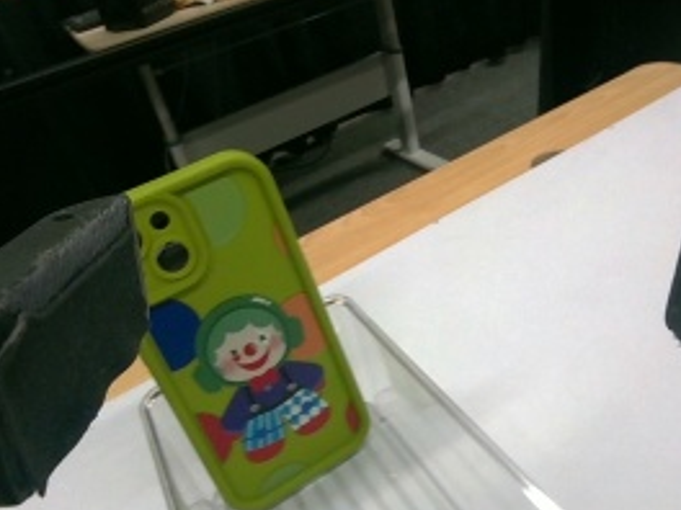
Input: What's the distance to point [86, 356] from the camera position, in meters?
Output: about 0.078 m
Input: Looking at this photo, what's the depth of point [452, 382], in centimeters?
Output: about 29.7 cm
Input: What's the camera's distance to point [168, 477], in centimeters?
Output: about 20.4 cm
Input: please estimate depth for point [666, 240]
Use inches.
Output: about 13.6 in
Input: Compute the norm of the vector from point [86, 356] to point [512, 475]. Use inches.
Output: about 5.5 in
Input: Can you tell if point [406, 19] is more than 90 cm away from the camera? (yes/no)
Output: yes
